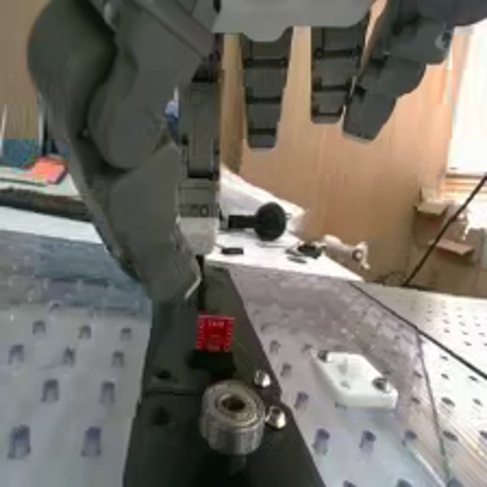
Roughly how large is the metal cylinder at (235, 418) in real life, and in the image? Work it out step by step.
True span ≈ 2.2 cm
Edge pixels: (201, 418), (264, 418)
Span in the image = 264 − 201 = 63 px
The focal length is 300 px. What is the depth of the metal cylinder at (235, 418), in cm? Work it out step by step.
Distance = focal length × true span / span in the image = 300 × 2.2 / 63 = 10.5 cm
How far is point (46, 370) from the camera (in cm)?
14.3
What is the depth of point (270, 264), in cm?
73.4
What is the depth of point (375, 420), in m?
0.157
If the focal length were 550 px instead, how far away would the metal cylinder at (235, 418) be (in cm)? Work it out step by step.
Distance = focal length × true span / span in the image = 550 × 2.2 / 63 = 19.2 cm
